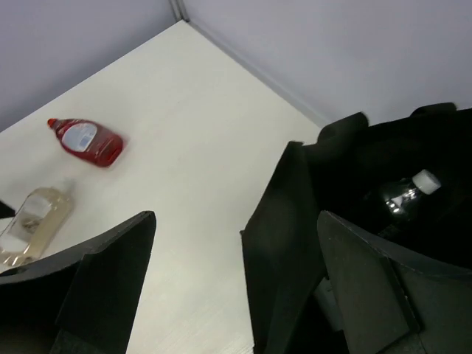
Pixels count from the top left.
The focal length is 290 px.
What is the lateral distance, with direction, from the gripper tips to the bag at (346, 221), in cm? 4.8 centimetres to the right
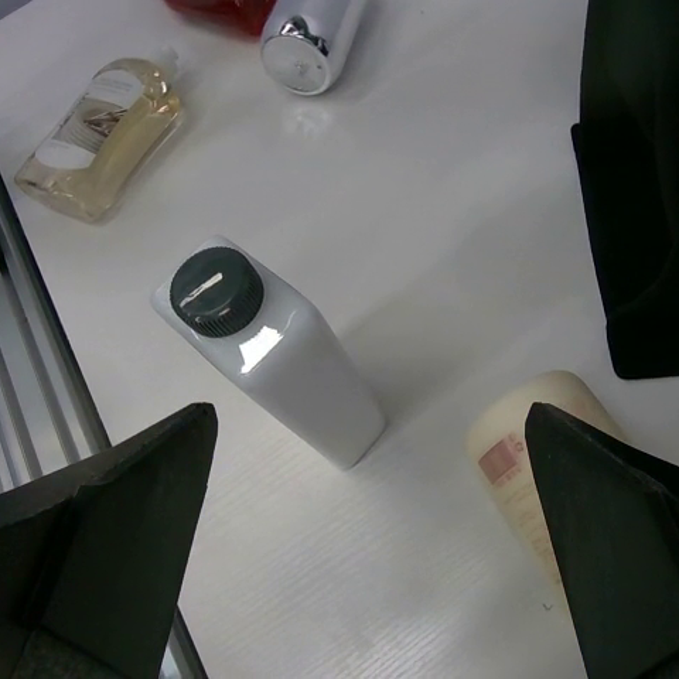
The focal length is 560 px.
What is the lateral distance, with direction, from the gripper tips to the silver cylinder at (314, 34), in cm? 4.7 centimetres to the left
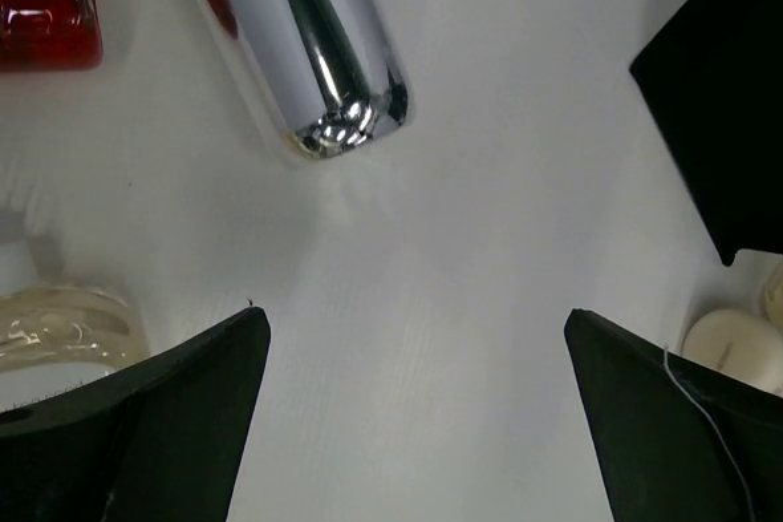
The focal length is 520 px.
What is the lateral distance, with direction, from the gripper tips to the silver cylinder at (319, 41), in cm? 4.3 centimetres to the left
